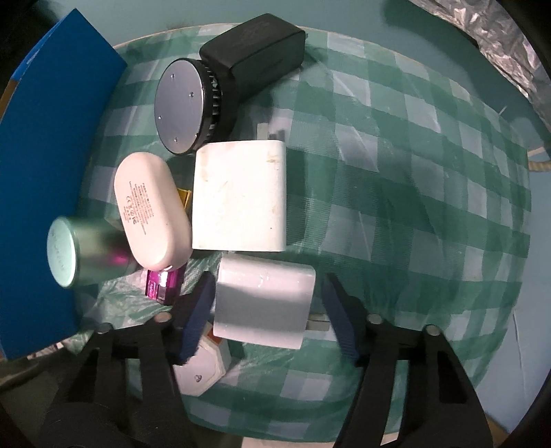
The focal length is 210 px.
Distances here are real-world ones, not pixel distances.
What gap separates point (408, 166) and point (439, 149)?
1.68 inches

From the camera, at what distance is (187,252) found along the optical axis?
0.345 feet

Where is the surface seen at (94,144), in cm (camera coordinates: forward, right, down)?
(14.3, -16.6, -7.5)

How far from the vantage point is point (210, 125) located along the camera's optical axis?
3.76 inches

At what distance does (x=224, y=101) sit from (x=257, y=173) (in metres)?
0.042

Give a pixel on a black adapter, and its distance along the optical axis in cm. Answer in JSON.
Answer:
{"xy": [255, 48], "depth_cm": 9.6}

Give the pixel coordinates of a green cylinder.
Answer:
(79, 255)

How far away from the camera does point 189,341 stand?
0.226ft

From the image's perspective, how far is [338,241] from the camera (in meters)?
0.127

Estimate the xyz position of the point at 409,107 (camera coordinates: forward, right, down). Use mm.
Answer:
(126, 116, -94)

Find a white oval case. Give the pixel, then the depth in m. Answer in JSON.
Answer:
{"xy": [152, 214], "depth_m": 0.097}

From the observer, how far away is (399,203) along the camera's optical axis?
12.5 centimetres

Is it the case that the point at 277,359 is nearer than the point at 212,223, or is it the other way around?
the point at 212,223

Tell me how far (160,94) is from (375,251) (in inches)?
6.69

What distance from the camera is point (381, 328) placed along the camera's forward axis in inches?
2.60

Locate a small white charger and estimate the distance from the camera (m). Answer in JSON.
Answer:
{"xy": [263, 307], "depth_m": 0.101}

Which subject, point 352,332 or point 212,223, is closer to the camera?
point 352,332

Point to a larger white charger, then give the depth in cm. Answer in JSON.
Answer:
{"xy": [239, 196], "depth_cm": 10.4}

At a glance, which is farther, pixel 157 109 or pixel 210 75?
pixel 157 109

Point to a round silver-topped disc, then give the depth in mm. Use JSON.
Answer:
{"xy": [179, 105], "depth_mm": 95}

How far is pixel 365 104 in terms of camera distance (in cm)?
12.9

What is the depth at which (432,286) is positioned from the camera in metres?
0.119

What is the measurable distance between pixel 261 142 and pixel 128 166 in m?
0.078
